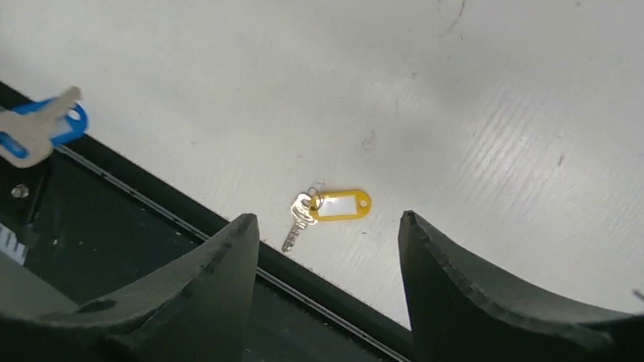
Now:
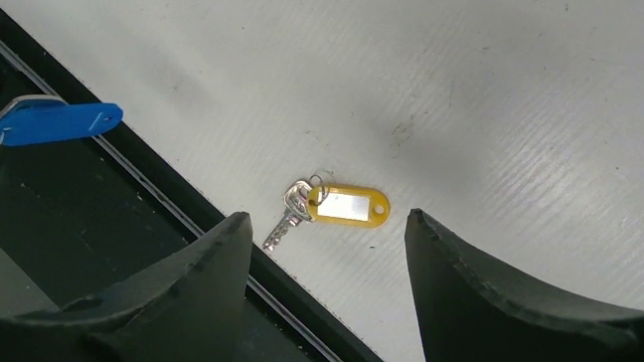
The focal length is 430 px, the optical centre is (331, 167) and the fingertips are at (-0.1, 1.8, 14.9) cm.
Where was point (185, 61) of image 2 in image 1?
[198, 122]
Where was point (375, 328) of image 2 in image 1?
[379, 295]
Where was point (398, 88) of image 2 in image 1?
[358, 113]
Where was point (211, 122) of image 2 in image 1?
[225, 164]
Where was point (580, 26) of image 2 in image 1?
[473, 48]
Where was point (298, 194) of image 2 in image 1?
[301, 204]
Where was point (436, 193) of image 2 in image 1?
[402, 183]
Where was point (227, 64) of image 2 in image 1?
[230, 118]
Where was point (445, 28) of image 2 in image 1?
[383, 65]
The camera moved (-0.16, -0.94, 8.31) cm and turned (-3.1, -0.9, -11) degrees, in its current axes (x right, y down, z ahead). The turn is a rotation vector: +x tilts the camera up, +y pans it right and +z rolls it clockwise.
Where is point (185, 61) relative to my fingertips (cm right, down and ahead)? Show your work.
In image 1: (198, 122)
Lens distortion: small
With the camera's turn undone = (198, 122) rotated by (3.1, 0.9, 11) degrees = (217, 75)
Parallax in x = 217 - 185 = 32 px
Pixels from centre = 217 - 331 = -114 px
Depth = (focal length * move right - pixels from centre * move ahead) / parallax = (430 * (-0.16) - (-114) * 8.31) / 32 = (-68.8 - (-947.34)) / 32 = 878.54 / 32 = 27.5 cm
Right of the camera = (x - centre x) * depth / focal length = (185 - 331) * 27.5 / 430 = -9.3 cm
Down from the camera = (y - centre y) * depth / focal length = (61 - 167) * 27.5 / 430 = -6.8 cm
From the fingertips = (right, down, depth) - fingertips = (-9.3, -6.8, 27.5) - (-0.1, 1.8, 14.9) = (-9.2, -8.6, 12.6) cm
Between the fingers? no
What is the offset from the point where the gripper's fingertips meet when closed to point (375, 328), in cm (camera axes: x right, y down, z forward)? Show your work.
In image 1: (379, 295)
Lens distortion: small
With the camera's turn undone = (379, 295) rotated by (3.1, 0.9, 11) degrees = (362, 278)
Parallax in y = 278 - 328 = -50 px
Pixels from centre = 278 - 167 = 111 px
Depth = (focal length * move down - pixels from centre * move ahead) / parallax = (430 * (-0.94) - 111 * 8.31) / (-50) = (-404.2 - 922.41) / (-50) = -1326.61 / (-50) = 26.5 cm
Right of the camera = (x - centre x) * depth / focal length = (375 - 331) * 26.5 / 430 = 2.7 cm
Down from the camera = (y - centre y) * depth / focal length = (328 - 167) * 26.5 / 430 = 9.9 cm
From the fingertips = (right, down, depth) - fingertips = (2.7, 9.9, 26.5) - (-0.1, 1.8, 14.9) = (2.8, 8.1, 11.6) cm
Between the fingers? no
